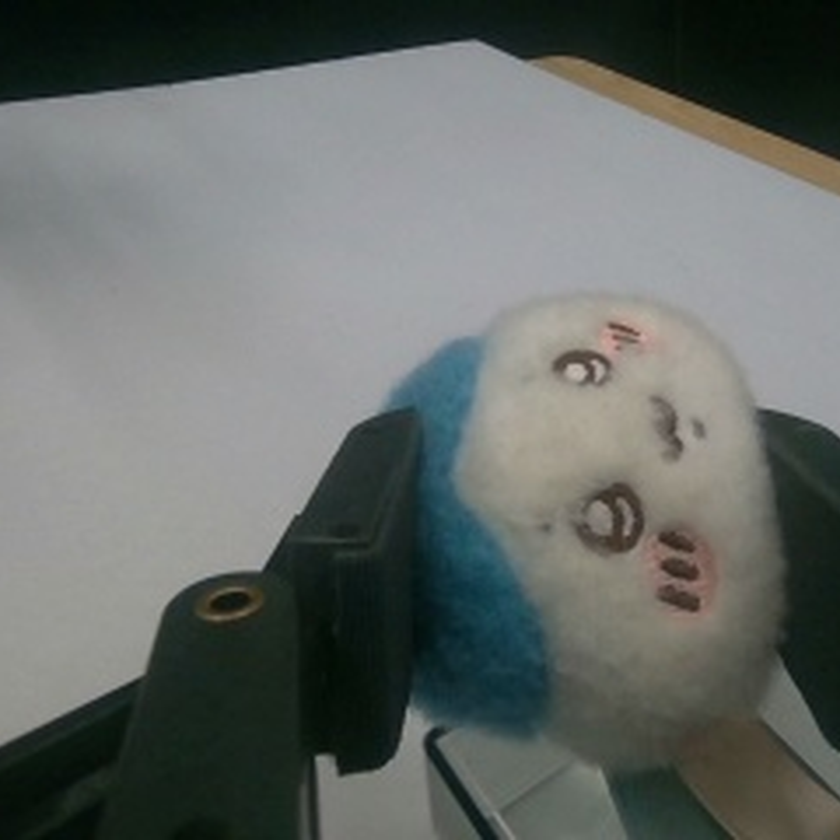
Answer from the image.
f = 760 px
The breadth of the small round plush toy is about four centimetres.
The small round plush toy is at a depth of seven centimetres.
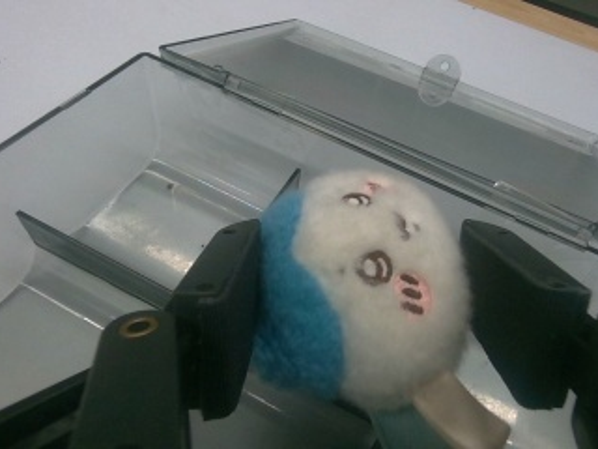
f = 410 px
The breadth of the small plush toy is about four centimetres.
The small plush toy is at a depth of seven centimetres.
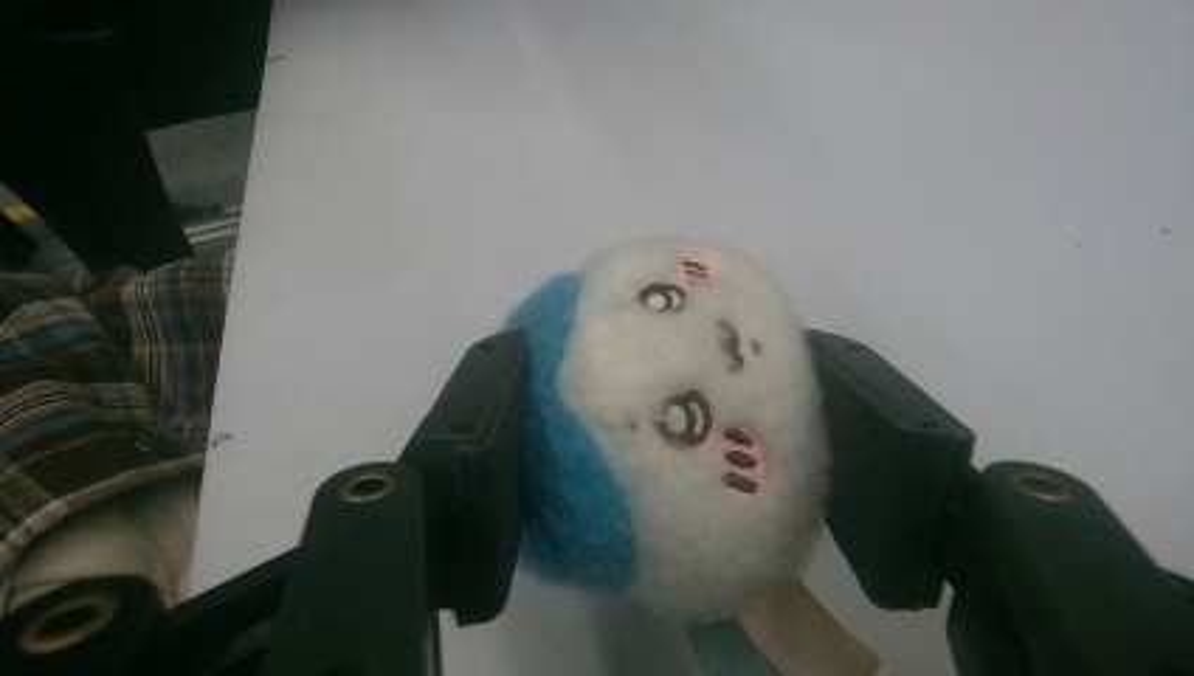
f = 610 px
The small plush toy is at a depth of eight centimetres.
